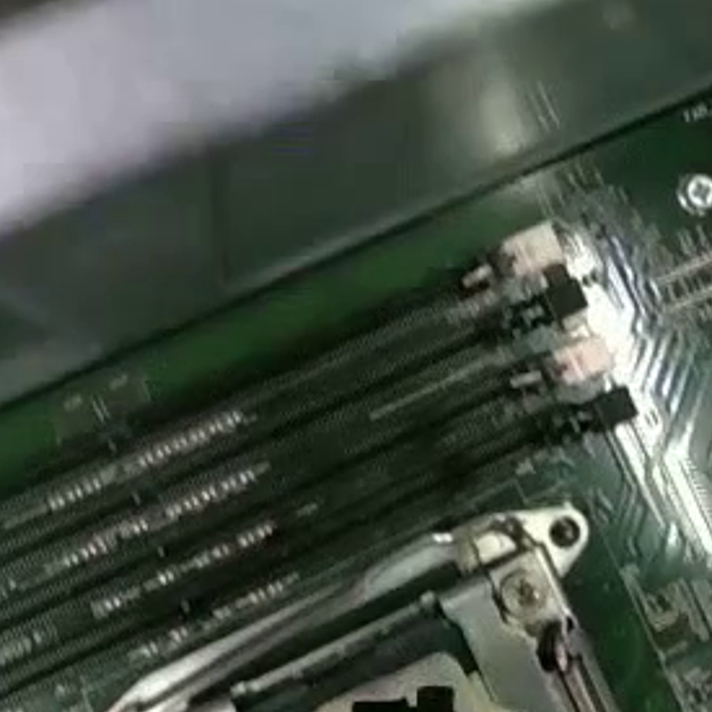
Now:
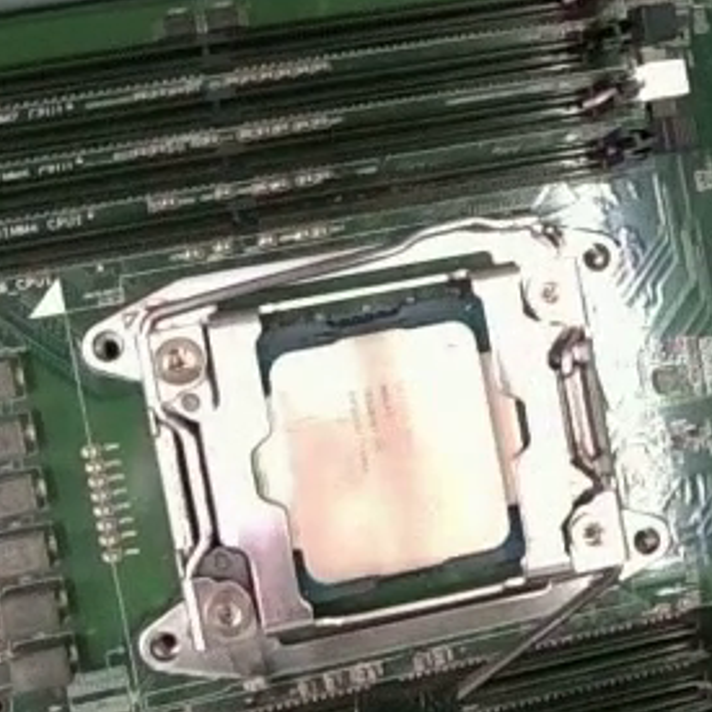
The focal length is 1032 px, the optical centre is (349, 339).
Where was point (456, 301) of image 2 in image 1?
[432, 625]
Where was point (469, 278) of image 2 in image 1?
[439, 600]
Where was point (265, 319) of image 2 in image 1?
[240, 703]
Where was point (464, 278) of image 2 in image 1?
[434, 601]
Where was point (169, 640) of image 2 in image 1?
out of view
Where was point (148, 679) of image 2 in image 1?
out of view
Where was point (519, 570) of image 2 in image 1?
out of view
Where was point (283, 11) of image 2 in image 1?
[181, 372]
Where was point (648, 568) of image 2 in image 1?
out of view
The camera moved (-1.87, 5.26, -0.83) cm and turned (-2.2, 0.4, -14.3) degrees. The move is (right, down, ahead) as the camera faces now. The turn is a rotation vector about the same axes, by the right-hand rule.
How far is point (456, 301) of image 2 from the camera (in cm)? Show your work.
Match in image 1: (432, 625)
Lens distortion: small
Corrected for the turn = (432, 625) rotated by (2.2, -0.4, 14.3) degrees = (356, 594)
Parallax in y = 594 - 301 = 293 px
Pixels from centre = 594 - 339 = 255 px
Depth = (focal length × move down - pixels from centre × move ahead) / parallax = (1032 × 5.26 - 255 × (-0.83)) / 293 = (5428.32 - (-211.65)) / 293 = 5639.97 / 293 = 19.2 cm
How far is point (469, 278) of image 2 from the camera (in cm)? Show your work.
Match in image 1: (439, 600)
Lens distortion: small
Corrected for the turn = (439, 600) rotated by (2.2, -0.4, 14.3) degrees = (369, 572)
Parallax in y = 572 - 278 = 294 px
Pixels from centre = 572 - 339 = 233 px
Depth = (focal length × move down - pixels from centre × move ahead) / parallax = (1032 × 5.26 - 233 × (-0.83)) / 294 = (5428.32 - (-193.39)) / 294 = 5621.71 / 294 = 19.1 cm
